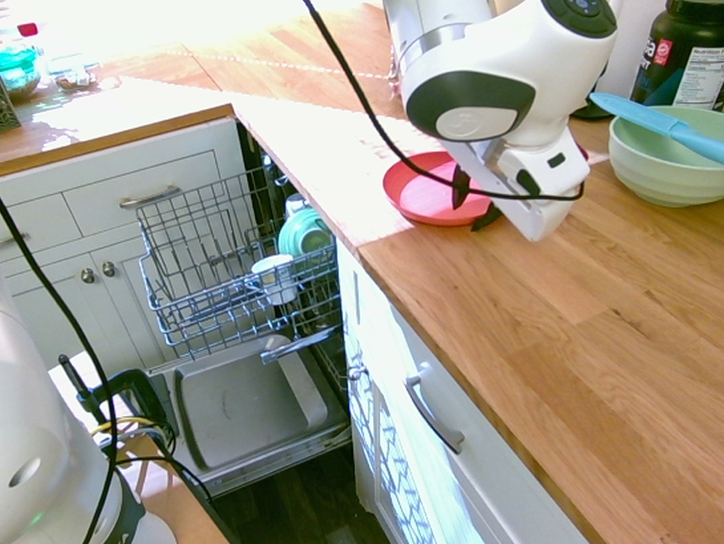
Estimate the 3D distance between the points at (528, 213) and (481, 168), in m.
0.079
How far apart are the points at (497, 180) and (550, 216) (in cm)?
8.0
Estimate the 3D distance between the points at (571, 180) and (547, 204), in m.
0.033
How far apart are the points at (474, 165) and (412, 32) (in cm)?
20.9
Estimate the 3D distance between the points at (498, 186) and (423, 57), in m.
0.216
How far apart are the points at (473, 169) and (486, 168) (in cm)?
2.6
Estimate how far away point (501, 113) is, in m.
0.453
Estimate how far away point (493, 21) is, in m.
0.432
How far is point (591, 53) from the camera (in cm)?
42.2
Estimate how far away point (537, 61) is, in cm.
42.9
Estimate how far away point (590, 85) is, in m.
0.459
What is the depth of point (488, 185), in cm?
62.4
